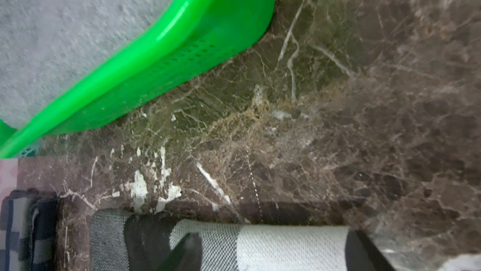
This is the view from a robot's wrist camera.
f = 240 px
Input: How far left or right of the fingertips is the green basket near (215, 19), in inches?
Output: 1.3 inches left
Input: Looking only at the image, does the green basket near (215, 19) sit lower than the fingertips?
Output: no
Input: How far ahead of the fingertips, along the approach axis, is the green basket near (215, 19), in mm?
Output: 79 millimeters
